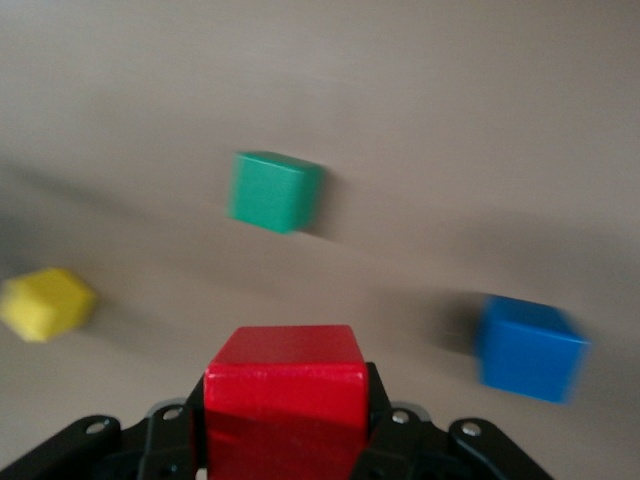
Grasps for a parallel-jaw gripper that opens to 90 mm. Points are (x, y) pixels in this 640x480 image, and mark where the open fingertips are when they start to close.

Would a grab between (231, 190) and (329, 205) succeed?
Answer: Yes

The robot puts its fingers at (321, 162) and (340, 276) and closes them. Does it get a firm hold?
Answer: No

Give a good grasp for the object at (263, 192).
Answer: [[269, 137], [289, 241]]

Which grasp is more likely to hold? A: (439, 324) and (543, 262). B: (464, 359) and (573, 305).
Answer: B

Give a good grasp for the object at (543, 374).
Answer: [[463, 312], [585, 358]]

